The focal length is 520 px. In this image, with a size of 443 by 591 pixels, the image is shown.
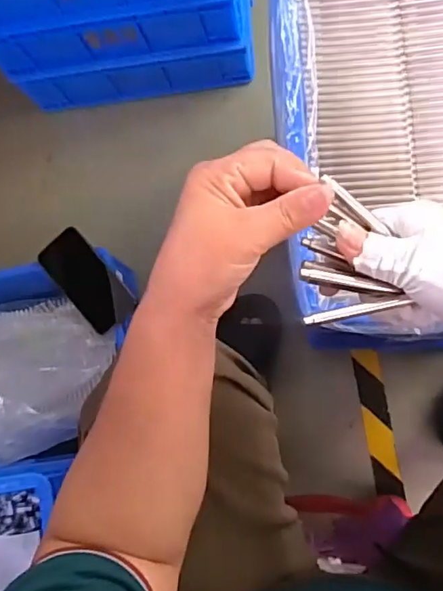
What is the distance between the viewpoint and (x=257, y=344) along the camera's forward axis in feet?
2.590

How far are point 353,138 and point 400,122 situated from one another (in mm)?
48

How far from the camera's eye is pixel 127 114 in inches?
40.92

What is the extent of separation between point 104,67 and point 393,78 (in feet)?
1.831

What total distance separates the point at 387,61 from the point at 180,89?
1.740 feet

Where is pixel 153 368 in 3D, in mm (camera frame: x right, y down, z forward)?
(-40, 48, 333)

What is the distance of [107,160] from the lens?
3.492 ft

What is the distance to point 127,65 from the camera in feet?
2.977

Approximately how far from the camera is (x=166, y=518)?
348mm

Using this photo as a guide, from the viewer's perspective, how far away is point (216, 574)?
0.388 metres

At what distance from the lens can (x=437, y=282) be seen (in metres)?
0.289

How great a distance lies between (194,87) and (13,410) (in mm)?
618

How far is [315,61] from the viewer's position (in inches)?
20.17

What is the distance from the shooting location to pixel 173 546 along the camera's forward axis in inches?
14.33

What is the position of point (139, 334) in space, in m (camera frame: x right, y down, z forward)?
(-0.048, 0.026, 0.330)

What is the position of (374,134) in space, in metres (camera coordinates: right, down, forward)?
(0.149, -0.150, 0.502)

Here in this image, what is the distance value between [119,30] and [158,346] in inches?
26.29
